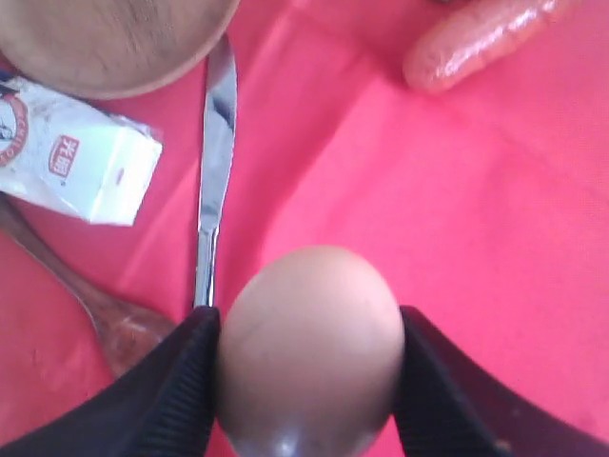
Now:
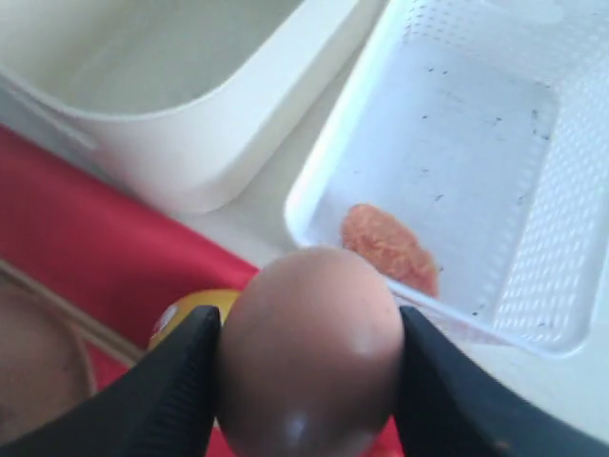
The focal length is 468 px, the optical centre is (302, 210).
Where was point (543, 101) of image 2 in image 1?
out of view
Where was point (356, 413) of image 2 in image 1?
moved
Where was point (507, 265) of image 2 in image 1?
out of view
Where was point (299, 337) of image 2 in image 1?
moved
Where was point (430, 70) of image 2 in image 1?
out of view
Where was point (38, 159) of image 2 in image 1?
out of view
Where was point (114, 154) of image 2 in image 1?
out of view
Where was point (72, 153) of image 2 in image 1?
out of view
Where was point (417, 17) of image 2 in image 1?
out of view
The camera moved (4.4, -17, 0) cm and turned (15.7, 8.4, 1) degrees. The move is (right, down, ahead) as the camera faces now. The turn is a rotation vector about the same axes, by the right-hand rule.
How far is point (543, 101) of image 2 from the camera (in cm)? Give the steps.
Match in image 1: out of view, so can't triangulate
Depth by eye ≈ 34.2 cm
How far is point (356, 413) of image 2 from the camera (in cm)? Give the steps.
Match in image 1: it moved, so can't triangulate
Depth by eye ≈ 9.1 cm
